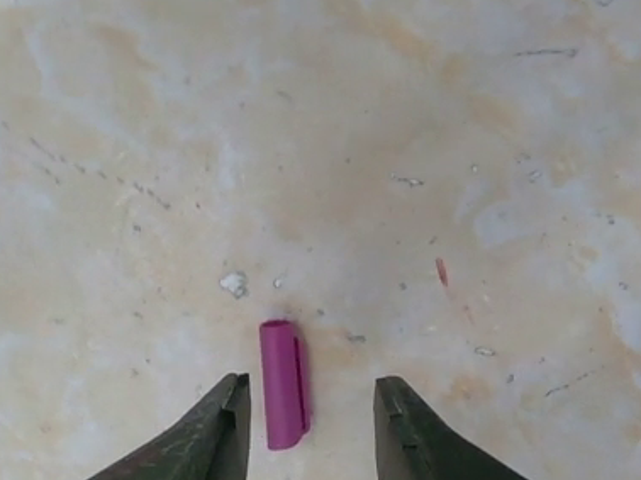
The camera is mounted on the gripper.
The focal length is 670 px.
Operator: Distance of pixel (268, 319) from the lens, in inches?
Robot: 8.6 in
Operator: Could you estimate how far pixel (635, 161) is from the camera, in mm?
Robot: 208 mm
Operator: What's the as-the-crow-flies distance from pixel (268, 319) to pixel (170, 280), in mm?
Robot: 34 mm
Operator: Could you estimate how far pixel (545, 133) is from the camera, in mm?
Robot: 208 mm
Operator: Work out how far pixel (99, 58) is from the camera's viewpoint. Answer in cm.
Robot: 21.0 cm
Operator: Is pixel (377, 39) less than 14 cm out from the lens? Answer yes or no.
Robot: no
